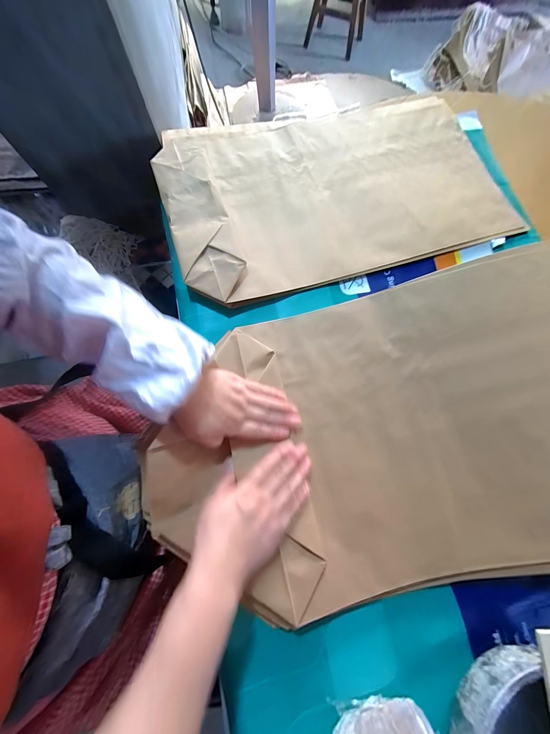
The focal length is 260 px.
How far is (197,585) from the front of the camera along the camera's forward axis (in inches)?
9.47

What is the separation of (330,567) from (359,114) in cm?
79.8

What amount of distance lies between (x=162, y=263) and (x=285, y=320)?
1.272ft

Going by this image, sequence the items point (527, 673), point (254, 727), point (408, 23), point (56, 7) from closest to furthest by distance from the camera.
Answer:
point (527, 673)
point (254, 727)
point (56, 7)
point (408, 23)

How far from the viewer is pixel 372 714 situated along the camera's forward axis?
280 mm

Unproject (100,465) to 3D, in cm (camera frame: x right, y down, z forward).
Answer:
(-20.4, 11.5, 30.2)

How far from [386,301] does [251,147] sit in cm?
41.7

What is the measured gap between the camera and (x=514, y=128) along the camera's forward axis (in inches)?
21.30

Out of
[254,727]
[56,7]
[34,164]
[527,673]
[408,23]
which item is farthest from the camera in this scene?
[408,23]

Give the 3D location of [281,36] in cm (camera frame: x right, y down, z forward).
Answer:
(3.5, -181.3, 142.0)

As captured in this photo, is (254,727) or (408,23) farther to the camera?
(408,23)

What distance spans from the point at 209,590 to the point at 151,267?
60.8 cm

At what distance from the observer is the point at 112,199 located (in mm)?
595

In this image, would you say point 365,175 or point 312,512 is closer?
point 312,512

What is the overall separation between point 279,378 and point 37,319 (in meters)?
0.265

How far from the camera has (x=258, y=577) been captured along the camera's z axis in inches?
11.28

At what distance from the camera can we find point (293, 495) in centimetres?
30.6

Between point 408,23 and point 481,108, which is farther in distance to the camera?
point 408,23

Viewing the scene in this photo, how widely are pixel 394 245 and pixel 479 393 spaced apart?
0.281 m

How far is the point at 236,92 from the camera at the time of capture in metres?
1.313

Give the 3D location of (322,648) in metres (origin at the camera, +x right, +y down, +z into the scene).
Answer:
(0.055, 0.329, 0.303)

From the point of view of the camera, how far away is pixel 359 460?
334 millimetres

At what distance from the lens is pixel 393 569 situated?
31.1 centimetres
